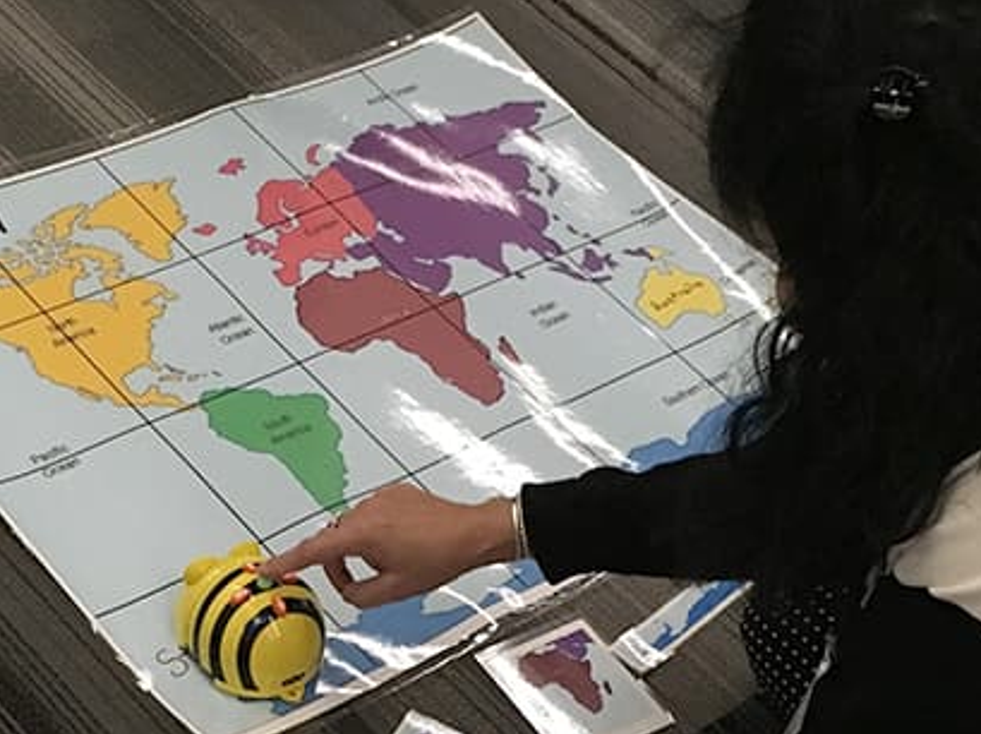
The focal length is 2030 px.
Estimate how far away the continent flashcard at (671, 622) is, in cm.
159.1
